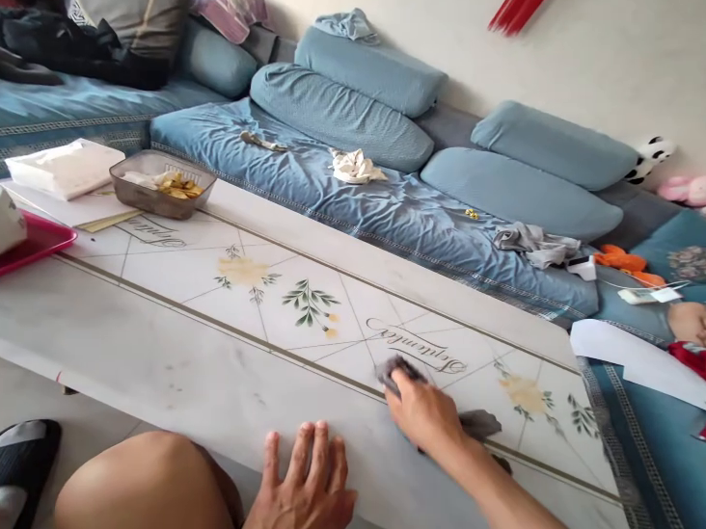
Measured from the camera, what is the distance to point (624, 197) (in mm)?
1483

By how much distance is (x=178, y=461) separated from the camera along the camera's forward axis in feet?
0.962

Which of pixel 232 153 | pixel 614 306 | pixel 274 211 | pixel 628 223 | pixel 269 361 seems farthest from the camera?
pixel 628 223

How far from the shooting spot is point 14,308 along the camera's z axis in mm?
361

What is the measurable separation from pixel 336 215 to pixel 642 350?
1119 mm

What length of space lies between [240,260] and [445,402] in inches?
17.88

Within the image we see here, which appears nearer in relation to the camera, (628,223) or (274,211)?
(274,211)

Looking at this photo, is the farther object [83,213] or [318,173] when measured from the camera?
[318,173]

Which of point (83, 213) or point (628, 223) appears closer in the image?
point (83, 213)

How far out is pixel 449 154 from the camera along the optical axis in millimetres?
1410

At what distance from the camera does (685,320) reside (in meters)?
1.115

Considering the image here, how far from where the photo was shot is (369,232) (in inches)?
42.12

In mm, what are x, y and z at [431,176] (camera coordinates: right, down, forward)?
(354, -535, 1426)

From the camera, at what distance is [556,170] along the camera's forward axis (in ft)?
4.526

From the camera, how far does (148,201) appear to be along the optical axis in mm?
546

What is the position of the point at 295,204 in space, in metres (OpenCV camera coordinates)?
(-0.212, -0.284, 1.077)

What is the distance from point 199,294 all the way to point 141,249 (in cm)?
15.9

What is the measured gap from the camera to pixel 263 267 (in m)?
0.570

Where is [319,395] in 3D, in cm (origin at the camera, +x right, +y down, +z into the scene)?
(-4.9, 24.8, 41.5)

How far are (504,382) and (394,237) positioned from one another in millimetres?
656

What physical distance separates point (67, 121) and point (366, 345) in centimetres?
114.9

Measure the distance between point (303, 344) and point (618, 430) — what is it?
933 mm

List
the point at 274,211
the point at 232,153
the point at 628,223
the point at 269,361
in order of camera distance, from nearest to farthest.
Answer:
1. the point at 269,361
2. the point at 274,211
3. the point at 232,153
4. the point at 628,223
